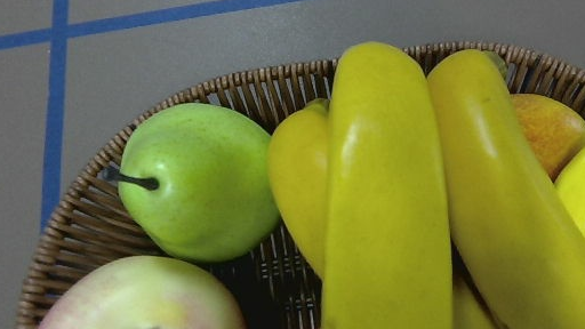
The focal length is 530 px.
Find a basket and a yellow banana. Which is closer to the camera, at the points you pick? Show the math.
Basket: at (91, 231), depth ≈ 25.4 cm
Yellow banana: at (549, 294), depth ≈ 15.9 cm
Depths: 15.9 < 25.4
Closer to the camera: yellow banana
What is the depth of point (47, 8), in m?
0.34
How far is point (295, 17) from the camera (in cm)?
32.8
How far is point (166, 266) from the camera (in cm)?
20.6
